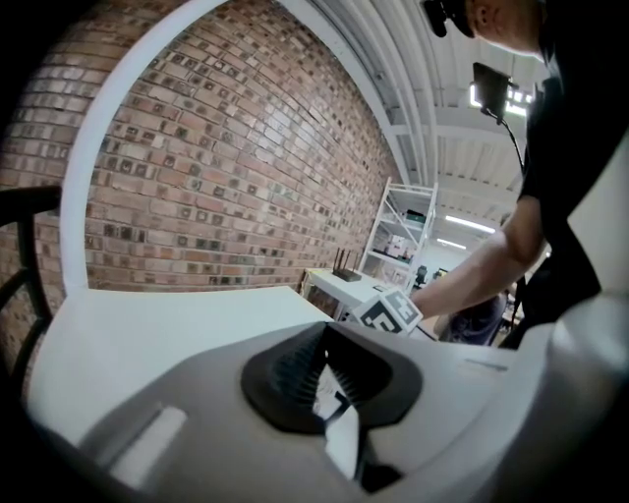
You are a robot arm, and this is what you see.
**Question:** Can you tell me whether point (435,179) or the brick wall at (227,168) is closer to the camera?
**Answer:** Looks like the brick wall at (227,168).

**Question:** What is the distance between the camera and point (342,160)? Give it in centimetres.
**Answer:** 109.9 centimetres.

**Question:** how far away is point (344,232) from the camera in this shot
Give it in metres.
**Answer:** About 1.437 metres from the camera.

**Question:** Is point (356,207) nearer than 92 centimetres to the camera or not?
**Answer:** Nope.

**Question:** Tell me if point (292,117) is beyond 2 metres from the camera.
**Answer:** Nope.

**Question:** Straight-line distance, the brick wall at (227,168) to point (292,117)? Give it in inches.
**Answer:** Somewhere around 18.9 inches.

